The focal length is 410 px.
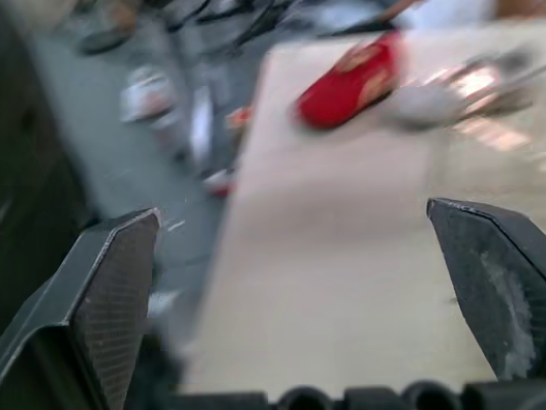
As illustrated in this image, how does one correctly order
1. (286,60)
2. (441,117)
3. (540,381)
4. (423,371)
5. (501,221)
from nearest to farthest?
(540,381)
(501,221)
(423,371)
(441,117)
(286,60)

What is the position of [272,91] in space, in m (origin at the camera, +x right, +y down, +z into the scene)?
(-0.002, -0.169, 0.596)

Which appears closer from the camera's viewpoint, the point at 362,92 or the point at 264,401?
the point at 264,401

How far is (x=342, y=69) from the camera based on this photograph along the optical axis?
1.645ft

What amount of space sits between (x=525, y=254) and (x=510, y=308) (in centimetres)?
1.0

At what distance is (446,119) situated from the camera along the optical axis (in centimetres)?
44.5

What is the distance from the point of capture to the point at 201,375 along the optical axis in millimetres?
301

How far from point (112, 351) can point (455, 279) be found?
74 millimetres

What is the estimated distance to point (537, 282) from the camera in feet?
0.214

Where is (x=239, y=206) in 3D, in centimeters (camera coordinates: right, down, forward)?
(-3.7, 0.1, 43.3)

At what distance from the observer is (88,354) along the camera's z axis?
63mm

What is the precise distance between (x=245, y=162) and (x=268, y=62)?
261 mm

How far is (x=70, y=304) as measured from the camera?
2.41 inches

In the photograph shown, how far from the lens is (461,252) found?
0.090 m

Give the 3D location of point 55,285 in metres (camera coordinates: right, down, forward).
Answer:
(-0.036, 0.013, 0.065)

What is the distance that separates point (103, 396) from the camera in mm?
67

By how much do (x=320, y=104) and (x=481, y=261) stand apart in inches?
16.85

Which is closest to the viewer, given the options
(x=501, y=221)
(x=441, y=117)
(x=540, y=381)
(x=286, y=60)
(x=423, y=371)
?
(x=540, y=381)

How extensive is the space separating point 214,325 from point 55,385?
279 millimetres

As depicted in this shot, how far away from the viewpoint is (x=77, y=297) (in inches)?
2.46

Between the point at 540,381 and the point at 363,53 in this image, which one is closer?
the point at 540,381

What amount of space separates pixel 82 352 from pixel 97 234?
0.076 feet

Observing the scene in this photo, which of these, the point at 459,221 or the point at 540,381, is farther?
the point at 459,221
